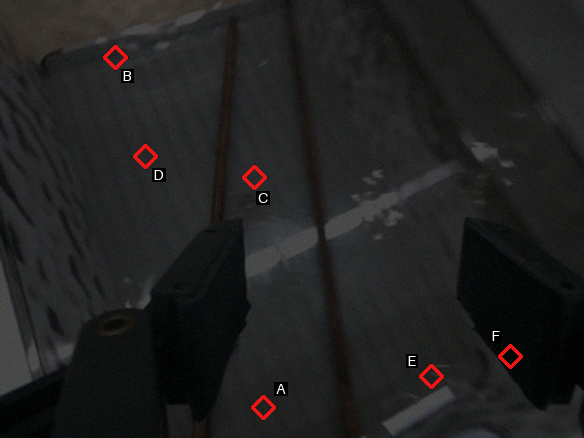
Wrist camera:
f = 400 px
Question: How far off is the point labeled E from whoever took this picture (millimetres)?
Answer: I'd estimate 182 mm.

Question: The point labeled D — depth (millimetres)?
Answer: Roughly 214 mm from the viewpoint.

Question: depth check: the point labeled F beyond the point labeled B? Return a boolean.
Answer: False

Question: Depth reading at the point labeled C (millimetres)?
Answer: Roughly 211 mm from the viewpoint.

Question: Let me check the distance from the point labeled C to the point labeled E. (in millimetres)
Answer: Somewhere around 132 mm.

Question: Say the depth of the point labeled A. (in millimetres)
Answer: I'd say 176 mm.

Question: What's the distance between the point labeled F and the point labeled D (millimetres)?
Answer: About 192 mm.

